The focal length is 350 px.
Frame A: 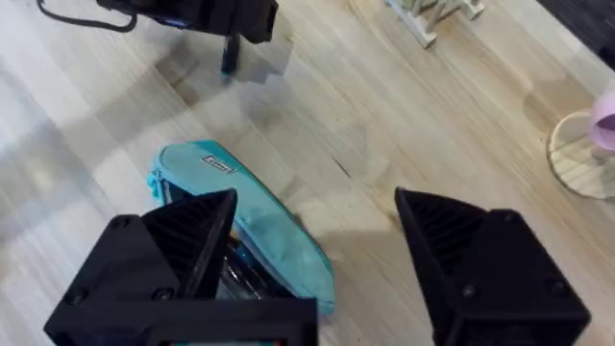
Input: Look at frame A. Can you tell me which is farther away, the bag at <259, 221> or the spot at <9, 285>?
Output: spot at <9, 285>
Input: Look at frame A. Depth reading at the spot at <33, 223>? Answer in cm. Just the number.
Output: 40.7
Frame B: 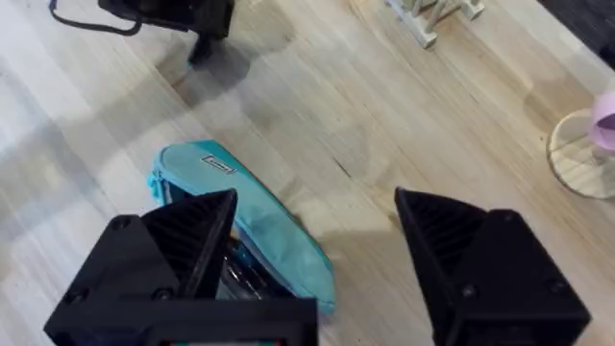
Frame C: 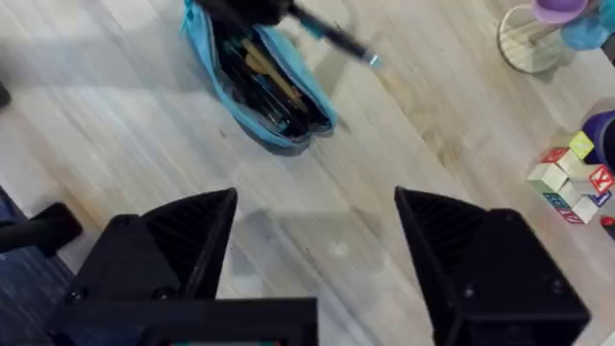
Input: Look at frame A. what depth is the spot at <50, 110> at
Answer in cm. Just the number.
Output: 42.9
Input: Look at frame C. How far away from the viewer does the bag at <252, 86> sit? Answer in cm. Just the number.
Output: 41.6
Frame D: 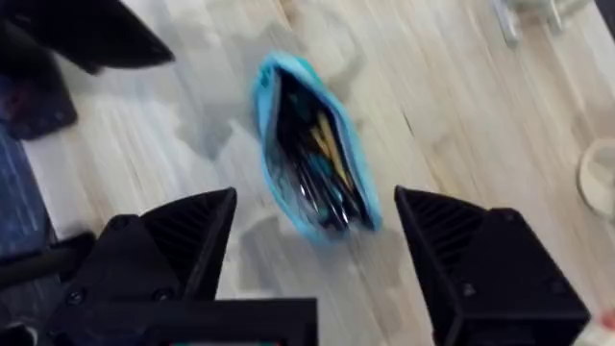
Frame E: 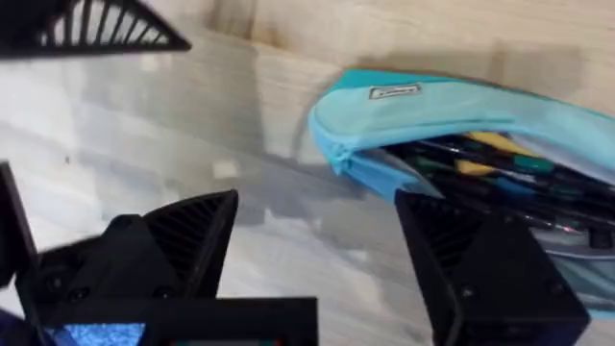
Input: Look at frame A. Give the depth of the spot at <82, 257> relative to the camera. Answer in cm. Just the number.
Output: 39.9
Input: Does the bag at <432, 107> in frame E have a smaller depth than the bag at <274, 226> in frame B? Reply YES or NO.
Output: YES.
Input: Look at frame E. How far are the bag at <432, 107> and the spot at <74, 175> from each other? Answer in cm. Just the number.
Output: 34.5
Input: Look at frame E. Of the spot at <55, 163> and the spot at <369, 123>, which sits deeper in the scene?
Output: spot at <55, 163>
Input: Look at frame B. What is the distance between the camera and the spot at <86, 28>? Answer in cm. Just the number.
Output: 44.2
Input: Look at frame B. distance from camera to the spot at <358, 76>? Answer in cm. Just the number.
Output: 42.1
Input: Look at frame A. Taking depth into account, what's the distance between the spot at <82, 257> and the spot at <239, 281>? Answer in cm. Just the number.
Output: 19.6
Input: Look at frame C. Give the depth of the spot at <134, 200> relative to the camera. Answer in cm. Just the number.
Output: 43.0
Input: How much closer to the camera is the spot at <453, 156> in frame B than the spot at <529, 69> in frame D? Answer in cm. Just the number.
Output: 7.1
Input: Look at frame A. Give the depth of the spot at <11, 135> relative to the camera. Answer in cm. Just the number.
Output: 42.6
